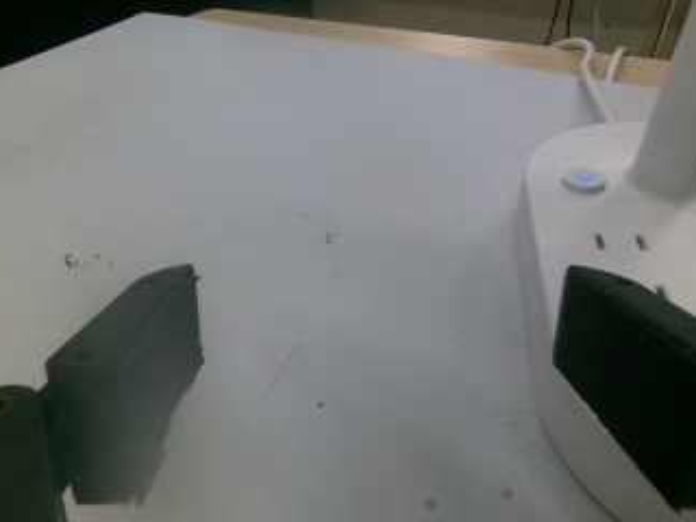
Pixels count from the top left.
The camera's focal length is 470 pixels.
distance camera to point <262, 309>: 20cm.
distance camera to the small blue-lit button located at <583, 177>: 19cm.
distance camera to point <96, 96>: 39cm.
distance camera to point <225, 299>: 20cm.
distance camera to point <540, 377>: 15cm.
